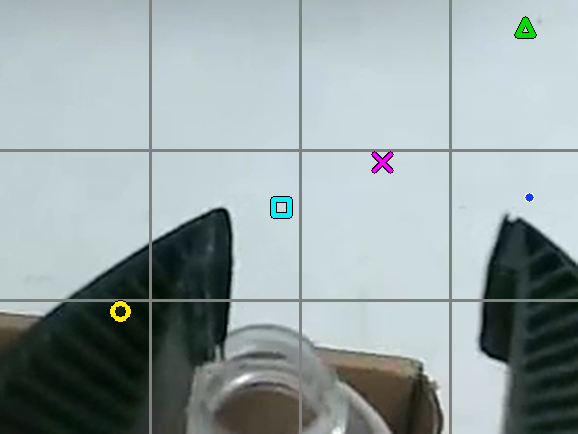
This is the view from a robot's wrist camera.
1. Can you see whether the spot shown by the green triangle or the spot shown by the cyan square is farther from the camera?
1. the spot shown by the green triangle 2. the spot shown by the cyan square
1
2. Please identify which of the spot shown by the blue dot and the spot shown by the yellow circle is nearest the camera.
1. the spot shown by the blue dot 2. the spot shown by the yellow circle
2
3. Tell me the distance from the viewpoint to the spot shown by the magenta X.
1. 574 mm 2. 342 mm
2
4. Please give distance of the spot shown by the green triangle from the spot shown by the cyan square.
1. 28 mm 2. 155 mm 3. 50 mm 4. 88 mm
2
